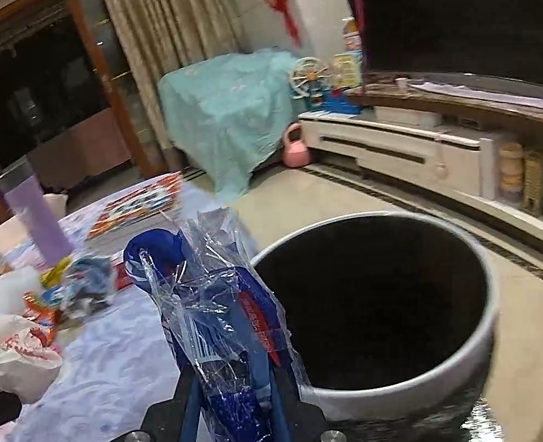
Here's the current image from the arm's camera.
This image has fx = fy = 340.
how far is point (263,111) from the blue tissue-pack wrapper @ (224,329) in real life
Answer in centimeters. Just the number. 190.8
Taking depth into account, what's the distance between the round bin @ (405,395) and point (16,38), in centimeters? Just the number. 387.2
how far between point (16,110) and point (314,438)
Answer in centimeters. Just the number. 391.5
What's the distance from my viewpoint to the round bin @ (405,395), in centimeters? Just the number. 14.1
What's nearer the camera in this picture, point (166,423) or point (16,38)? point (166,423)
